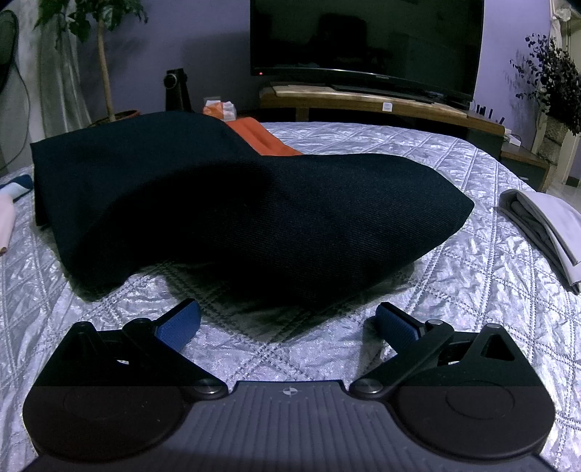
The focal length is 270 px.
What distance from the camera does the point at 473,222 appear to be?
0.23m

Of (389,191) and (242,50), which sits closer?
(389,191)

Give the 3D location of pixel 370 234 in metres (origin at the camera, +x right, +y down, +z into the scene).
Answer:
(0.037, -0.006, 0.124)

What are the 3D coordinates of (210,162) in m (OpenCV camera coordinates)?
(-0.041, -0.042, 0.127)

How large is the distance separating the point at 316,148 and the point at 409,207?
263 millimetres

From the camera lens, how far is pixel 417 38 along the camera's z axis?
79.1 cm

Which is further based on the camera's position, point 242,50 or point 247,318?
point 242,50

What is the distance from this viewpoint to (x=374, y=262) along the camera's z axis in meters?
0.13

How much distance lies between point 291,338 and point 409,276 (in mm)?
95

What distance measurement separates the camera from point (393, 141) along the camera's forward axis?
41.5 cm

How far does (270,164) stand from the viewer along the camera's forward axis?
12.7 centimetres

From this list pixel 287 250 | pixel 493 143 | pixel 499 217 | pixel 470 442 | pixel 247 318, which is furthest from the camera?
pixel 493 143

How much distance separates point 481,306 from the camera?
0.501 feet

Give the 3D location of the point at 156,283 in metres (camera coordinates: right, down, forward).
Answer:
(-0.092, 0.025, 0.168)

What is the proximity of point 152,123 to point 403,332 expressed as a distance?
315 millimetres

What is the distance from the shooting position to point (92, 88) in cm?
95.6

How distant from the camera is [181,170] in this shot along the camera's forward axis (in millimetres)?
129

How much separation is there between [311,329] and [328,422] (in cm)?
9.9

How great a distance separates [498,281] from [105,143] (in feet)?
1.28

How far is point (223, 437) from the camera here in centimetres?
4.1

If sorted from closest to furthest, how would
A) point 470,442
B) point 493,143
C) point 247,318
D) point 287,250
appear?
point 470,442 → point 287,250 → point 247,318 → point 493,143

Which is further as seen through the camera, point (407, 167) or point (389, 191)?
point (407, 167)

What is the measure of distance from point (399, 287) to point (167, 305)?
0.15 m
